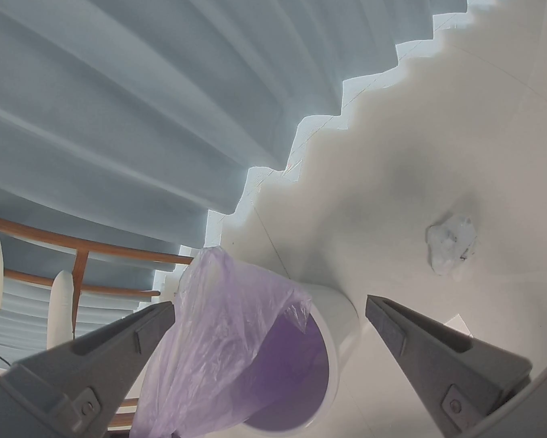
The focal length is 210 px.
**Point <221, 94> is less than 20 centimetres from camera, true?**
Nope.

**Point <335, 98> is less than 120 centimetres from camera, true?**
Yep.

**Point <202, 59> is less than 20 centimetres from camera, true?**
Nope.

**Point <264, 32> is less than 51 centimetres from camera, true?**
Yep.

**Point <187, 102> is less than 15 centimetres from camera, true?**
Nope.

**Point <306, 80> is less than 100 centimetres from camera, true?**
Yep.

